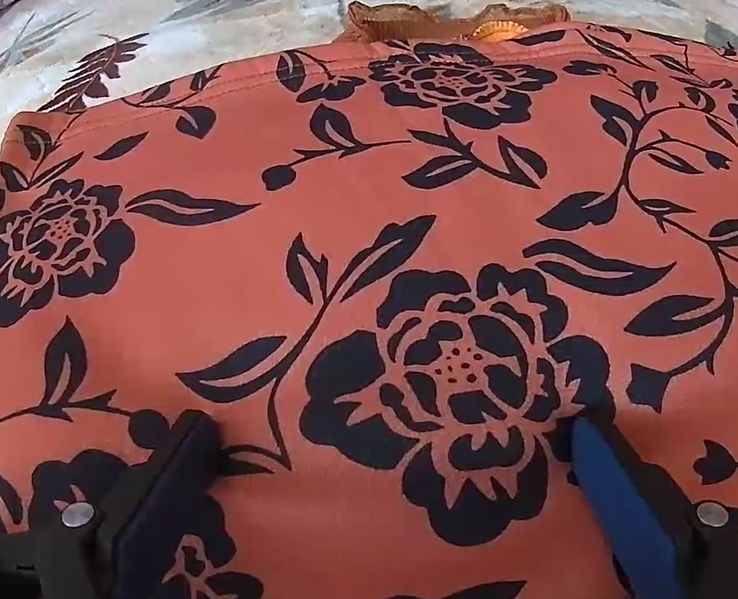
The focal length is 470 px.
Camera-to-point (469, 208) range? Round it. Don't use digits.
Five inches
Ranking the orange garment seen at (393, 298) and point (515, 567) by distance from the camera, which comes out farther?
The orange garment seen at (393, 298)
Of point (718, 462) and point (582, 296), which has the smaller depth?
Point (718, 462)
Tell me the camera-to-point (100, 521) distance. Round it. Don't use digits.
Three inches
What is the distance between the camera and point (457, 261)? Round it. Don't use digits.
Five inches
